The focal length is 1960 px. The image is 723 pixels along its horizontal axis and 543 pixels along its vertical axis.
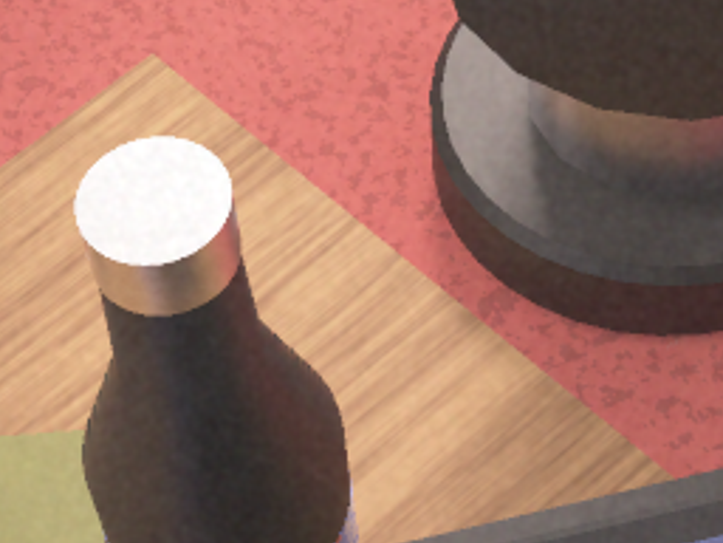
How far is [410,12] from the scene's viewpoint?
70.1cm

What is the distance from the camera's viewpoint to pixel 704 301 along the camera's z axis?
600 millimetres

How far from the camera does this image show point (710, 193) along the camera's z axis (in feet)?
1.988

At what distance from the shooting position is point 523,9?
1.728 feet

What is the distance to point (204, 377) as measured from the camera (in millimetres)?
395
